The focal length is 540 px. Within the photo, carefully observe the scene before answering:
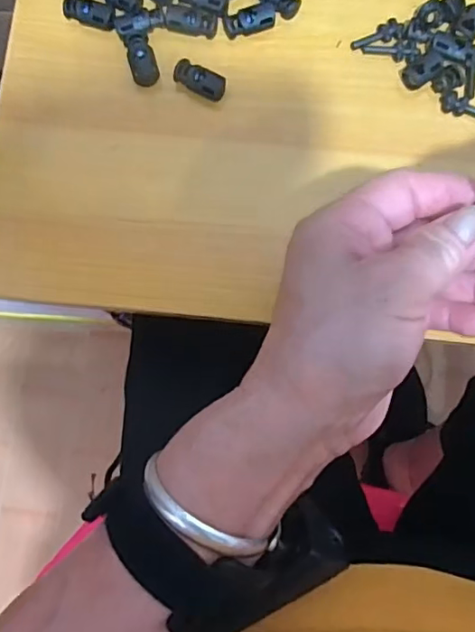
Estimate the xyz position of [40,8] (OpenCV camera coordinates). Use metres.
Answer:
(-0.108, -0.169, 0.295)

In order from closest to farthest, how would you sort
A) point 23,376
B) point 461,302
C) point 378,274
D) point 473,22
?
point 378,274 → point 461,302 → point 473,22 → point 23,376

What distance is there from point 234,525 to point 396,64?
245mm

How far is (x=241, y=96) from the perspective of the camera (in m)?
0.288

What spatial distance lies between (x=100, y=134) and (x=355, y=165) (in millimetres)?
136

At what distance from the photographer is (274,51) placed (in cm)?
29.1

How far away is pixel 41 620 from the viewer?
0.645 ft

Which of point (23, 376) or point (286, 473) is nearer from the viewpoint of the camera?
point (286, 473)

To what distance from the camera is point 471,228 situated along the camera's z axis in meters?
0.201

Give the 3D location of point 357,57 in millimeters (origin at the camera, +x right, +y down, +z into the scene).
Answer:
(65, -140, 289)

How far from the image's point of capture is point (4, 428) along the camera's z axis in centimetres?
78.1

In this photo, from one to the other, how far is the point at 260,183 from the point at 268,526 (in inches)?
6.59

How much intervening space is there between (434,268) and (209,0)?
19.9 centimetres

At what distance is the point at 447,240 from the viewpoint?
0.199 metres

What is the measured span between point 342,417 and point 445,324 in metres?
0.079

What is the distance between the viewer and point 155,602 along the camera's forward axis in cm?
19.3

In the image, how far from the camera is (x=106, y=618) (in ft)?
0.622

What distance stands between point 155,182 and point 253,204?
0.053 metres

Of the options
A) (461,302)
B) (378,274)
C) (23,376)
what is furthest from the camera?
(23,376)

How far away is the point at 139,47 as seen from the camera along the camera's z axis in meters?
0.285

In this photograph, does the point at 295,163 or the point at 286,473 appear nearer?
the point at 286,473

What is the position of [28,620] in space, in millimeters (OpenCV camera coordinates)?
(-76, 111, 199)

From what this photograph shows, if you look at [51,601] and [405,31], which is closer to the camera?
[51,601]
